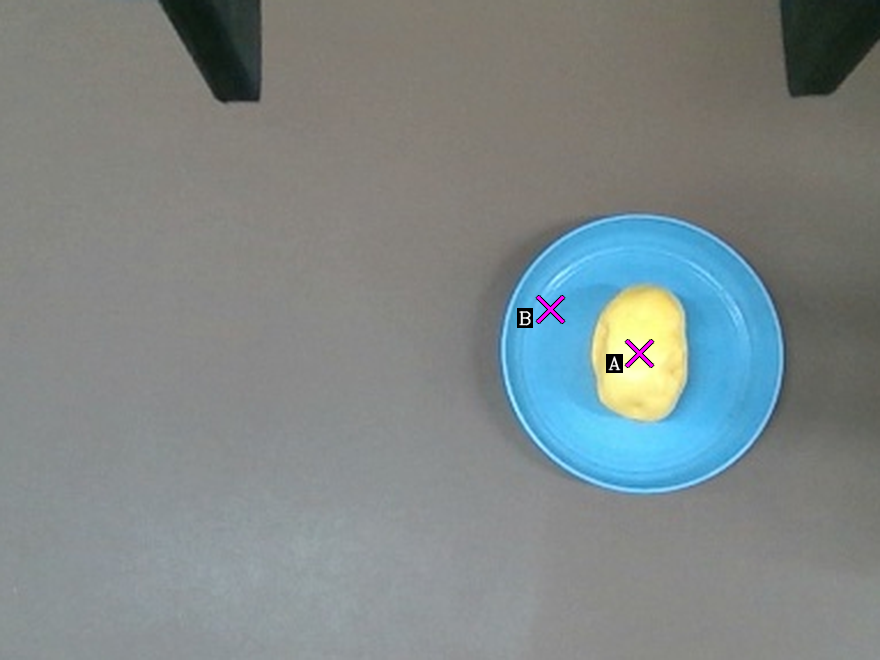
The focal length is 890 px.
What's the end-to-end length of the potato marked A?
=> 3.6in
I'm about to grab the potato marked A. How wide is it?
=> 2.5in
